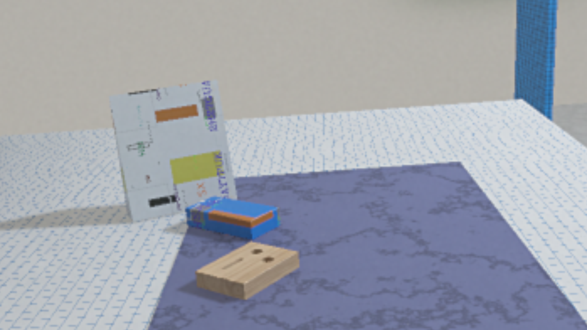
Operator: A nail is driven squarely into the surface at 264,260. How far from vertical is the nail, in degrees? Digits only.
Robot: 1
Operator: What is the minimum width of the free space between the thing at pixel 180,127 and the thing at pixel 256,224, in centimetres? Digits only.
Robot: 3.0
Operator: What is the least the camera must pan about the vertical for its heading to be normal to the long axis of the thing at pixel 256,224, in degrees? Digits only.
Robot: 37
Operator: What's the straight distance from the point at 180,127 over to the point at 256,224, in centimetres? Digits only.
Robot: 16.7
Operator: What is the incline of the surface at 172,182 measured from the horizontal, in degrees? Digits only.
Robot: 79
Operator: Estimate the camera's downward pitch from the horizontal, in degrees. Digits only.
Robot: 16
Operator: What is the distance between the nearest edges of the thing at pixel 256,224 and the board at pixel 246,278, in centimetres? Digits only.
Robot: 4.0
